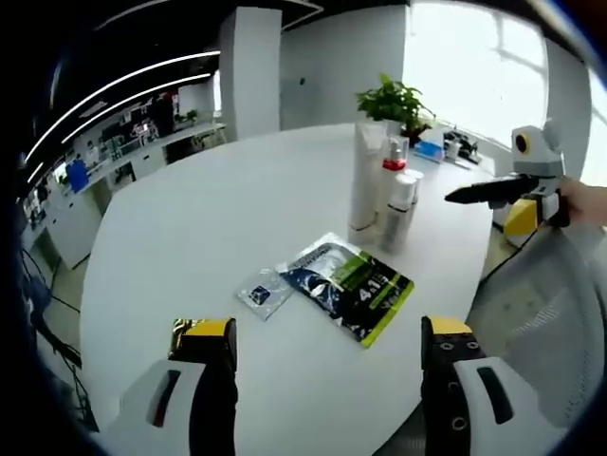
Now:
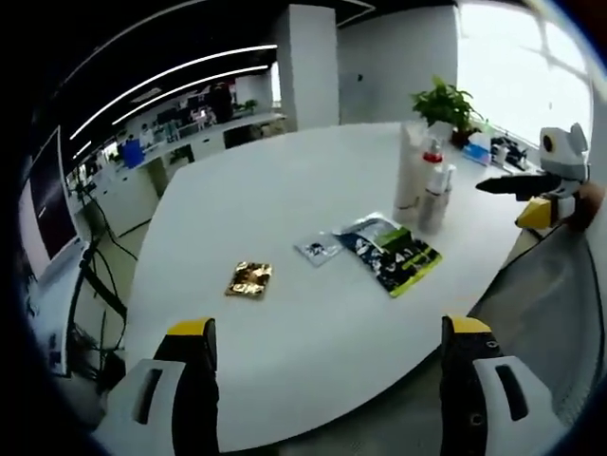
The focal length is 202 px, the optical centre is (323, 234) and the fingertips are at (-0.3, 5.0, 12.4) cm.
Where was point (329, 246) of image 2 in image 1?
[276, 289]
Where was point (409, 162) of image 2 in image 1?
[366, 173]
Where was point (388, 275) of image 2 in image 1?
[353, 319]
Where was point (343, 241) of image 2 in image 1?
[292, 281]
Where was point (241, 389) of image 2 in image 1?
out of view
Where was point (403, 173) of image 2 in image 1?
[359, 186]
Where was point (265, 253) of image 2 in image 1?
[202, 305]
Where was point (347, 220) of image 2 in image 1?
[294, 252]
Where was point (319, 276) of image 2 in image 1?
[269, 332]
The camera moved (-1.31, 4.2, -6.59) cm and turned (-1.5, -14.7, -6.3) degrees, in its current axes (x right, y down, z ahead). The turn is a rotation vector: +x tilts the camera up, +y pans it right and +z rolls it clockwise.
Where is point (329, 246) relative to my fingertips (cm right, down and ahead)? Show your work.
Match in image 1: (276, 289)
Lens distortion: too large to triangulate
Depth ≈ 32.8 cm
Right of the camera = (x − centre x) × depth / focal length = (329 − 323) × 32.8 / 202 = 1.0 cm
Down from the camera = (y − centre y) × depth / focal length = (246 − 234) × 32.8 / 202 = 1.9 cm
Offset = (right, down, depth) − fingertips = (1.0, 1.9, 32.8) − (-0.3, 5.0, 12.4) = (1.3, -3.1, 20.4) cm
Between the fingers? no
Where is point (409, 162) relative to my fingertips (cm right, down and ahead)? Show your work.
Match in image 1: (366, 173)
Lens distortion: too large to triangulate
Depth ≈ 28.6 cm
Right of the camera ≈ 13.7 cm
Down from the camera ≈ -11.3 cm
Offset = (right, down, depth) − fingertips = (13.7, -11.3, 28.6) − (-0.3, 5.0, 12.4) = (14.0, -16.3, 16.2) cm
Between the fingers? no
